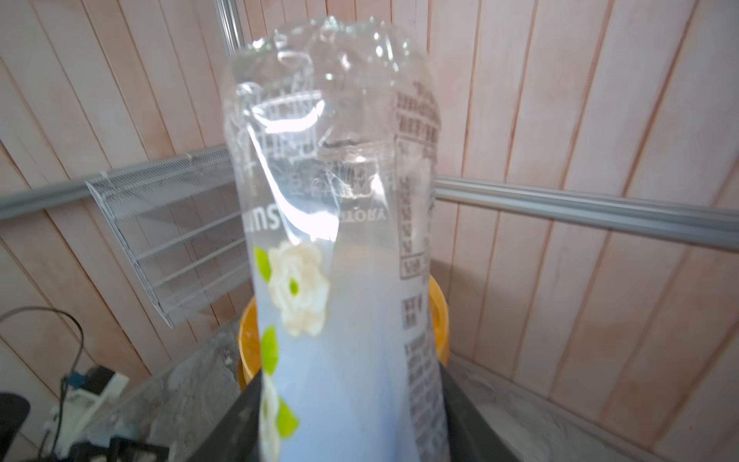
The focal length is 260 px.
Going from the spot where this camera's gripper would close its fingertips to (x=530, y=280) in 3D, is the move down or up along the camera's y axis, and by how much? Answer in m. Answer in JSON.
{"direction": "down", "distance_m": 0.038}

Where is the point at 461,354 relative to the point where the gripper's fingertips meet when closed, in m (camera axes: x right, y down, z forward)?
(0.261, 0.230, 0.513)

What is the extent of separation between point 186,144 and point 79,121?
18.1cm

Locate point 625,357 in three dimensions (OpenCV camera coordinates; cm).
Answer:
(43.4, 19.2, 40.7)

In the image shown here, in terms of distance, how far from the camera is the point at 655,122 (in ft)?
0.99

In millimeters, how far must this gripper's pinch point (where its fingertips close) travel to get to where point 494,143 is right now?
431

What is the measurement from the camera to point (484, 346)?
1.848 ft

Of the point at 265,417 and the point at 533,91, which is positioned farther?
the point at 533,91

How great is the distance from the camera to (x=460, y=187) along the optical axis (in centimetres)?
43.9

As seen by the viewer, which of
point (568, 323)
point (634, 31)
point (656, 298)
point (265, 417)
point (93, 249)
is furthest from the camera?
point (93, 249)

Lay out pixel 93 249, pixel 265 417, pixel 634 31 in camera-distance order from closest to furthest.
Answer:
pixel 265 417 < pixel 634 31 < pixel 93 249

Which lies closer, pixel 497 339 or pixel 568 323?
pixel 568 323

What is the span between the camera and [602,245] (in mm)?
374

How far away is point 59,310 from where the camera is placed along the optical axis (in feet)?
1.70

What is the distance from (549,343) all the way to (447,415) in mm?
549

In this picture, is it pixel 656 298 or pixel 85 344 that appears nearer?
pixel 656 298

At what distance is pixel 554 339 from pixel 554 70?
41.8cm

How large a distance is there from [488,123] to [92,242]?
2.577ft

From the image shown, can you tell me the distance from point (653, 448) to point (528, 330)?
0.764 ft

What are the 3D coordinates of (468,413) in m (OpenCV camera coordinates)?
(0.030, 0.045, 0.066)

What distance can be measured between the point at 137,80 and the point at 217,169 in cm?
21.6

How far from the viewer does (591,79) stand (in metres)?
0.32

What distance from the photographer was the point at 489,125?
409mm

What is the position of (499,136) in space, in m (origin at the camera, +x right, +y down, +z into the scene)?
(0.233, -0.134, 0.404)

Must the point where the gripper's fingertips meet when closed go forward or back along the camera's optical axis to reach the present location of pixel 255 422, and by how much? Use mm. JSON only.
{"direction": "back", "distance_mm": 26}

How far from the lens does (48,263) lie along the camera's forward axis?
493 millimetres

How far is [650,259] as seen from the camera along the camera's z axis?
13.70 inches
